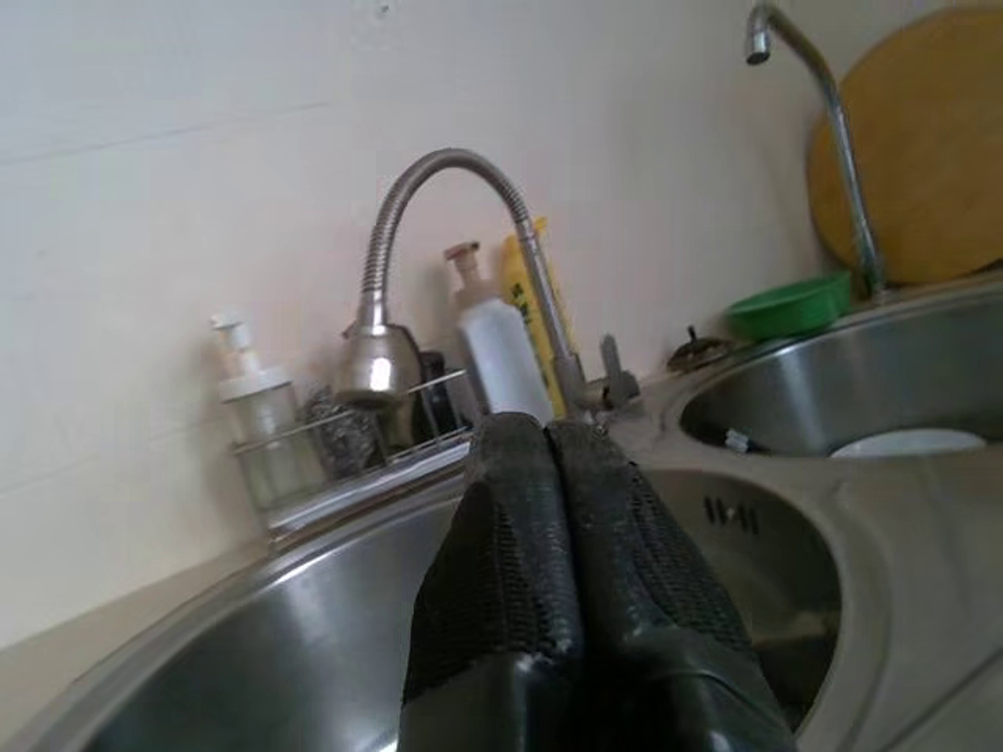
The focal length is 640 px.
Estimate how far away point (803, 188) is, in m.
0.812
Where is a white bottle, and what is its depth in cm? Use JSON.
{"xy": [499, 353], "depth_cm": 55.3}
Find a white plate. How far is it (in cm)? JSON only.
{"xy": [917, 439], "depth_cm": 60.4}
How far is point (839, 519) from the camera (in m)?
0.285
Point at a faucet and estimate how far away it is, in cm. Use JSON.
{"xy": [781, 24], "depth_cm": 62.4}
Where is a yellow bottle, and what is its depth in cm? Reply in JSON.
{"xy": [541, 345], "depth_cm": 58.6}
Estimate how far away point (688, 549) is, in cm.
6.7
